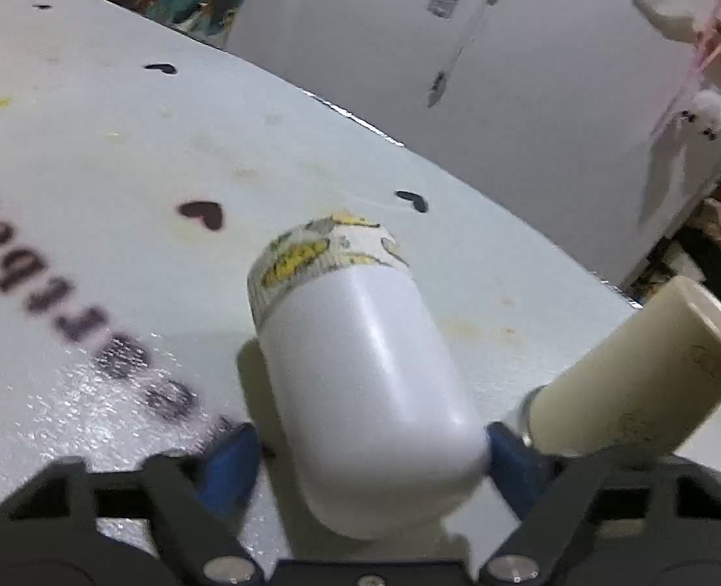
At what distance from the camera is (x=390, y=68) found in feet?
3.17

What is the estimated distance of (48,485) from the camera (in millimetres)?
71

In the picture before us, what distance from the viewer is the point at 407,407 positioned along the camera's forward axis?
0.13m

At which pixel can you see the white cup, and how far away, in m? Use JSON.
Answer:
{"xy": [365, 374], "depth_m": 0.132}

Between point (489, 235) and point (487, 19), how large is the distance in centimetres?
70.1

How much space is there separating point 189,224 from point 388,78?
86.9 cm

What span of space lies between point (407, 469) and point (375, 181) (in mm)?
272

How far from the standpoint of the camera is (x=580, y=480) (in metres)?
0.08

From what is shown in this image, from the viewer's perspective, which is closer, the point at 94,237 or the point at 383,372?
the point at 383,372

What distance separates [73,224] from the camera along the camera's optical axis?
20.1cm

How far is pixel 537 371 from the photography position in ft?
0.86

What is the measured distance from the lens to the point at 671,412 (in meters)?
0.16

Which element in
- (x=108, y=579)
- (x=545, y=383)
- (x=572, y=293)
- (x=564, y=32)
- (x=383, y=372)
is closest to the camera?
(x=108, y=579)

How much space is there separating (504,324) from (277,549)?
0.645 feet

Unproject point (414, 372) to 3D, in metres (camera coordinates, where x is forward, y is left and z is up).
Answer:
(0.133, -0.015, -0.022)

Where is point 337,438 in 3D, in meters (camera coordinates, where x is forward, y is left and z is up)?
(0.126, 0.006, -0.039)

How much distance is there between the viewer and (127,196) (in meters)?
0.23

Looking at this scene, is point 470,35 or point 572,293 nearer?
point 572,293
